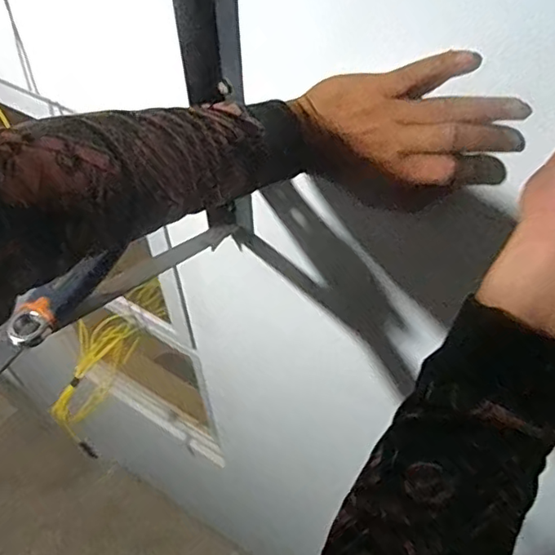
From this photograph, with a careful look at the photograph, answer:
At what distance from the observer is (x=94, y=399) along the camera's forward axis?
1.240 meters

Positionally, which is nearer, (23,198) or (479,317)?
(23,198)

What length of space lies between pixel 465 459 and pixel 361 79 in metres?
0.280

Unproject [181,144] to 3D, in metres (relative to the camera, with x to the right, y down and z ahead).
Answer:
(-0.065, -0.091, 0.377)

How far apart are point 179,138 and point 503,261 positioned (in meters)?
0.215

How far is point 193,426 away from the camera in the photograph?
1.670 m

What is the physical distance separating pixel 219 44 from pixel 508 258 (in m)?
0.321

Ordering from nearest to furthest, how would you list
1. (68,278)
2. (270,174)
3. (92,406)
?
1. (68,278)
2. (270,174)
3. (92,406)

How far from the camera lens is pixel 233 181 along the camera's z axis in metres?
0.412

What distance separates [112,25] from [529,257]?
2.252 feet

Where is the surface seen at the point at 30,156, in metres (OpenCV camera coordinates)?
(-0.133, -0.065, 0.295)

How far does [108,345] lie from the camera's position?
3.692ft

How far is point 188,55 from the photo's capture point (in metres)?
0.486

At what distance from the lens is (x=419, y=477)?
1.054 feet

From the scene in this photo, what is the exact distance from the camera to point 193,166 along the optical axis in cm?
38.3

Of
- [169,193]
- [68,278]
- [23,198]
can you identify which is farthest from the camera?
[68,278]

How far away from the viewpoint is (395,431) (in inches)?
13.25

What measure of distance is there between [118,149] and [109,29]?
53.0 cm

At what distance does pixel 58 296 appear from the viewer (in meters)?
0.405

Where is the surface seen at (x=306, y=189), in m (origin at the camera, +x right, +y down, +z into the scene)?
(0.029, -0.091, 0.585)

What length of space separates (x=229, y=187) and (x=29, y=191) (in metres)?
0.158

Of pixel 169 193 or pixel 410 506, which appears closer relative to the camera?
pixel 410 506

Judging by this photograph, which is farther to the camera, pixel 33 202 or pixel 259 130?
pixel 259 130
